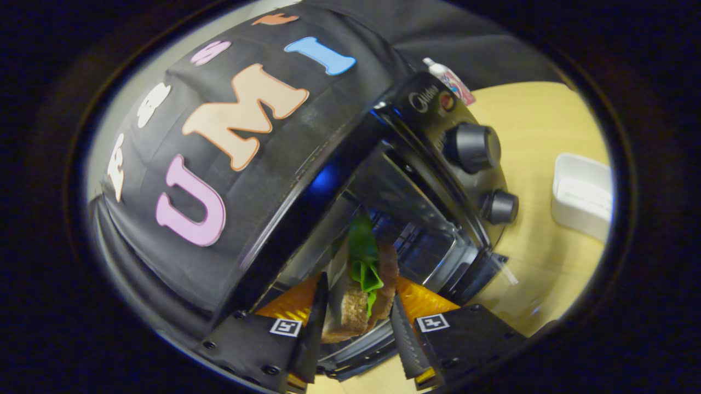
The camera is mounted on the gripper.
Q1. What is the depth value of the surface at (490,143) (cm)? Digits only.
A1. 7.1

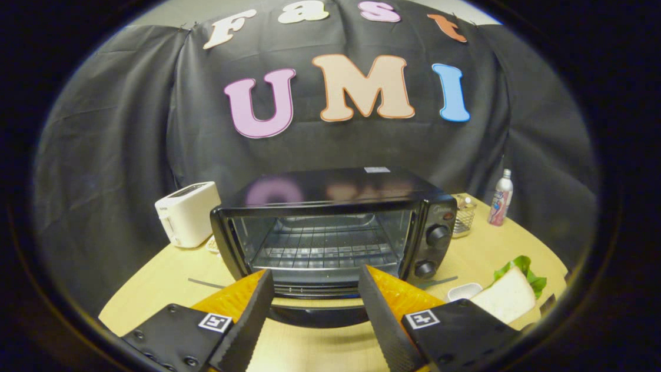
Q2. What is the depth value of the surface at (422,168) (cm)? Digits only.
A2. 70.4

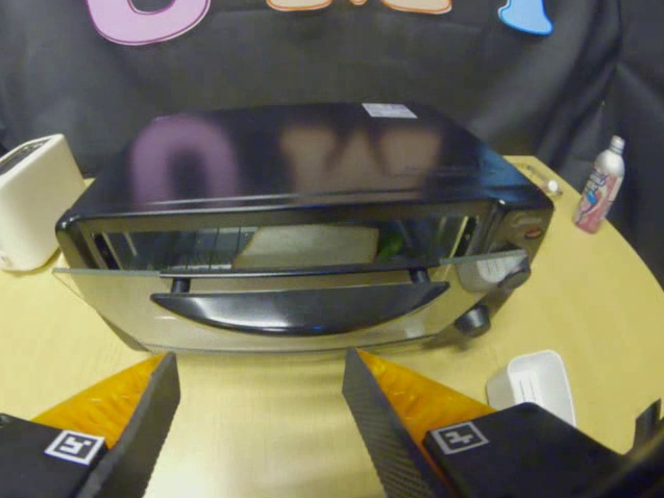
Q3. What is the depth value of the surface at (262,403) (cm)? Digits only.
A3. 26.7

